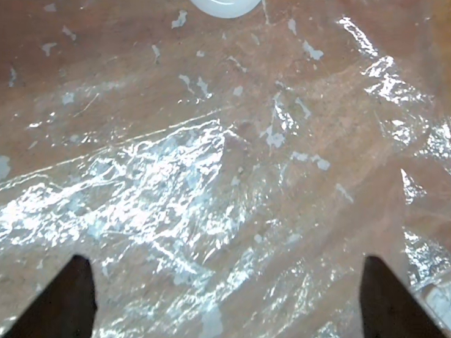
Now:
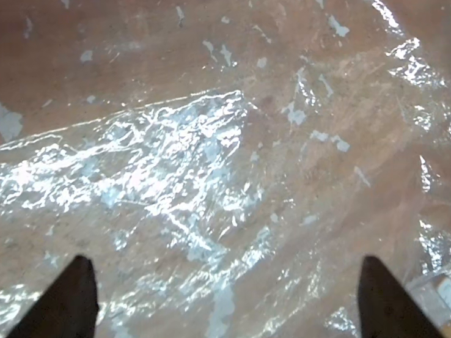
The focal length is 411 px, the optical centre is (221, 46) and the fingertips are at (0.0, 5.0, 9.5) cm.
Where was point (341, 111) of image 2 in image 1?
[319, 131]
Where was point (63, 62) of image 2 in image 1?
[46, 106]
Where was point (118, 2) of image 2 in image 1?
[96, 46]
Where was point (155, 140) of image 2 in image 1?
[137, 173]
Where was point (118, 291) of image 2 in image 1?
[107, 318]
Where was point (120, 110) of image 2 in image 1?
[101, 147]
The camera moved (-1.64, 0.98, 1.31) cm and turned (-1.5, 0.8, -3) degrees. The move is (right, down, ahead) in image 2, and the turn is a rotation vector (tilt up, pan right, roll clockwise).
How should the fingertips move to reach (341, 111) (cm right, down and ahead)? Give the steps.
Match in image 1: (319, 131)
Lens distortion: small
Corrected for the turn = (319, 131) rotated by (1.5, -0.8, 3) degrees = (308, 124)
Disparity in x = 308 − 341 = -33 px
Pixels from centre = 308 − 221 = 87 px
Depth = (focal length × move right − pixels from centre × move ahead) / disparity = (411 × (-1.64) − 87 × 1.31) / (-33) = (-674.04 − 113.97) / (-33) = -788.01 / (-33) = 23.9 cm
Right of the camera ≈ 7.0 cm
Down from the camera ≈ 3.5 cm
Offset = (right, down, depth) − fingertips = (7.0, 3.5, 23.9) − (0.0, 5.0, 9.5) = (7.0, -1.5, 14.4) cm
Between the fingers? no
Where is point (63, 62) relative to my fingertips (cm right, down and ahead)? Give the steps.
Match in image 1: (46, 106)
Lens distortion: small
Corrected for the turn = (46, 106) rotated by (1.5, -0.8, 3) degrees = (37, 86)
Disparity in x = 37 − 63 = -26 px
Pixels from centre = 37 − 221 = -184 px
Depth = (focal length × move right − pixels from centre × move ahead) / disparity = (411 × (-1.64) − (-184) × 1.31) / (-26) = (-674.04 − (-241.04)) / (-26) = -433 / (-26) = 16.7 cm
Right of the camera = (x − centre x) × depth / focal length = (63 − 221) × 16.7 / 411 = -6.4 cm
Down from the camera = (y − centre y) × depth / focal length = (62 − 46) × 16.7 / 411 = 0.7 cm
Offset = (right, down, depth) − fingertips = (-6.4, 0.7, 16.7) − (0.0, 5.0, 9.5) = (-6.4, -4.3, 7.2) cm
Between the fingers? no
